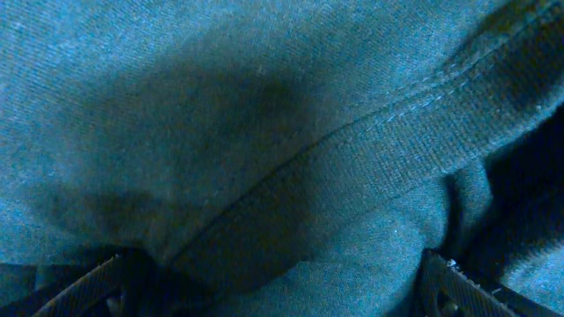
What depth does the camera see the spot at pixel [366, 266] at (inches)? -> 3.2 inches.
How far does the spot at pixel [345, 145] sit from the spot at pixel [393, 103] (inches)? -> 0.6 inches.
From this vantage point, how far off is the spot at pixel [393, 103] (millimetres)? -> 71 millimetres.
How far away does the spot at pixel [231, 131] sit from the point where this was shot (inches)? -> 2.9 inches.
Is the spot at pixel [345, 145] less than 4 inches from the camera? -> Yes.
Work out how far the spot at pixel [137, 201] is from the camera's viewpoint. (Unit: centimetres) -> 7.6 centimetres.
